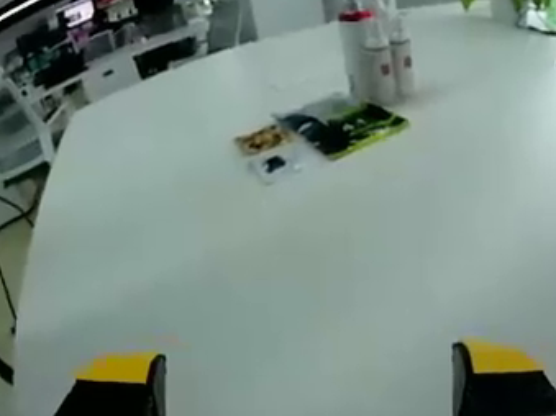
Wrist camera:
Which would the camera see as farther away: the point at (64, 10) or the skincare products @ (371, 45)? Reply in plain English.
Comparing the skincare products @ (371, 45) and the point at (64, 10), the more distant object is the point at (64, 10).
